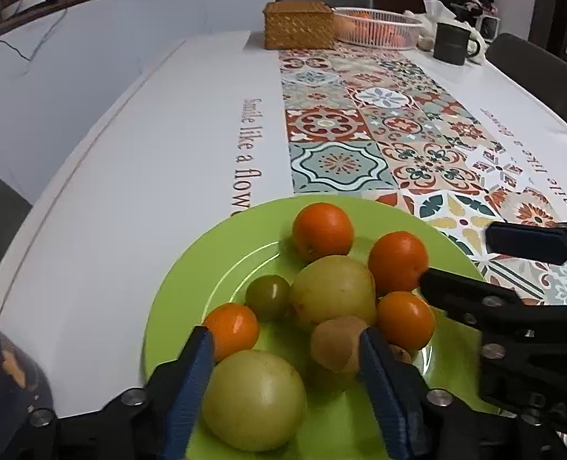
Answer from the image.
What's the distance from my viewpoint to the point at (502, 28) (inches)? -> 55.8 in
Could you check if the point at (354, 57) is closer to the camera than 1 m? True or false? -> True
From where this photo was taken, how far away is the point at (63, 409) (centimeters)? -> 15.7 cm
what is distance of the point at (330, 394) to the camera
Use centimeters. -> 16.5 cm
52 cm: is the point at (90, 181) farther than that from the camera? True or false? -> False
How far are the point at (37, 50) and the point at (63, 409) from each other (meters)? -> 1.135 m
